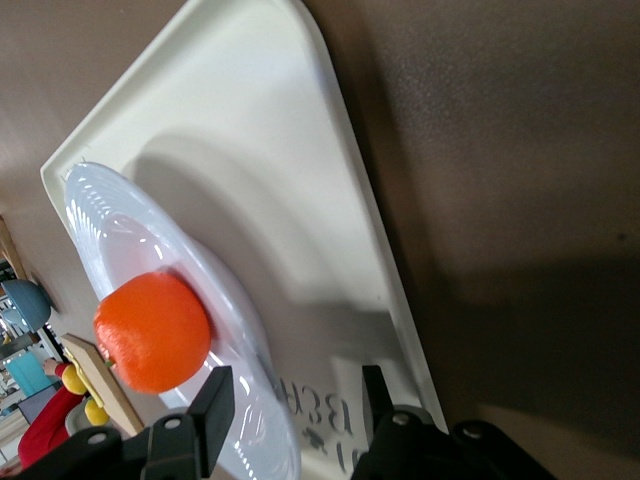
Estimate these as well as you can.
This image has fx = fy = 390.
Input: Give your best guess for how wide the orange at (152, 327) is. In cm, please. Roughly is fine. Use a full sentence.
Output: The span of the orange at (152, 327) from edge to edge is 6 centimetres.
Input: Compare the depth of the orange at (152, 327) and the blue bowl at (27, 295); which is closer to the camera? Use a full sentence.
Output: In the depth comparison of the orange at (152, 327) and the blue bowl at (27, 295), the closer one is the orange.
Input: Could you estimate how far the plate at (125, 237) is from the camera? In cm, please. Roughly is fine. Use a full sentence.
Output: Along the camera's viewing axis, the plate at (125, 237) is 24 centimetres out.
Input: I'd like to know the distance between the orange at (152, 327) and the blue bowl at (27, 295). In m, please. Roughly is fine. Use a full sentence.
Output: The segment joining the orange at (152, 327) and the blue bowl at (27, 295) has a length of 0.86 metres.
